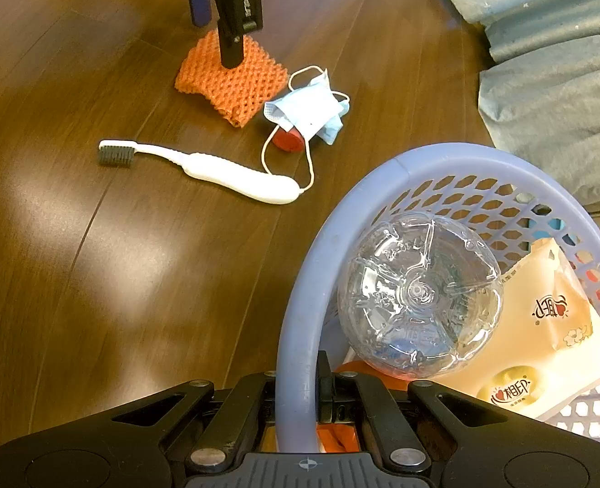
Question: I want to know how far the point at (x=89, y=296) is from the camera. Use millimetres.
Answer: 217 mm.

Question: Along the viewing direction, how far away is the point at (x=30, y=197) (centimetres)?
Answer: 20.5 cm.

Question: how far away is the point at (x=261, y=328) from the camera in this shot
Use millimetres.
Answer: 284 mm.

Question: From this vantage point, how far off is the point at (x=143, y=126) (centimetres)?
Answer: 26.4 cm.

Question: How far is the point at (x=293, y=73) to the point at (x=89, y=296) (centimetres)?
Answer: 30.7 cm.

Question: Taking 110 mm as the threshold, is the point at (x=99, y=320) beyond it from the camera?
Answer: Yes.

